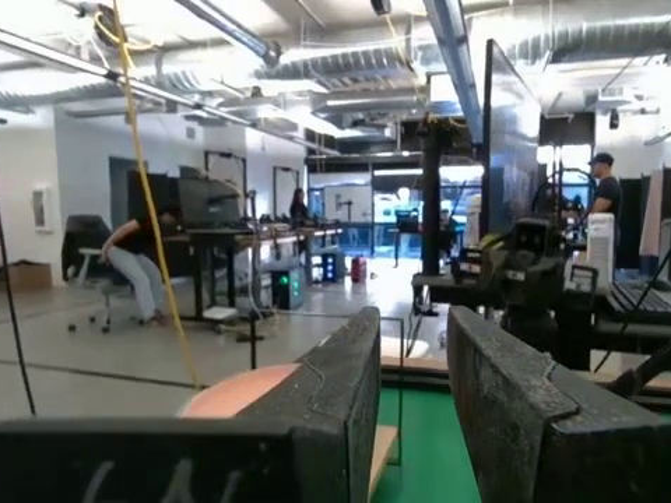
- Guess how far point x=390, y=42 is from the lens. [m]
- approx. 4.100 m
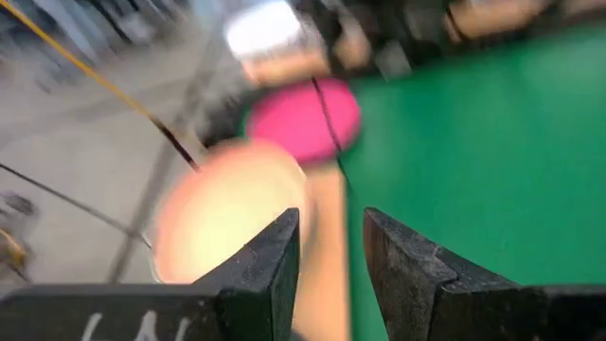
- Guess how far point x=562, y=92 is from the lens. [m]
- approx. 0.428 m
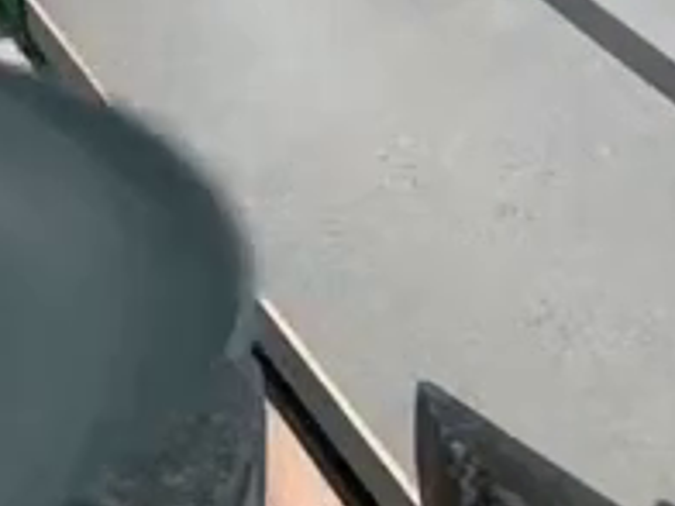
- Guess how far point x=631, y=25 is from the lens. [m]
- approx. 1.728 m
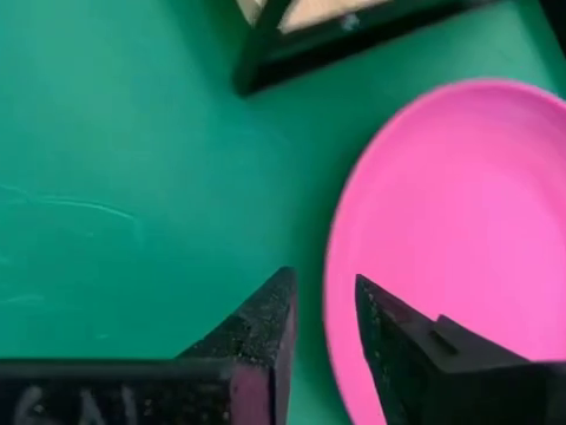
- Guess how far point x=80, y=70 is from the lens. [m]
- approx. 0.149 m
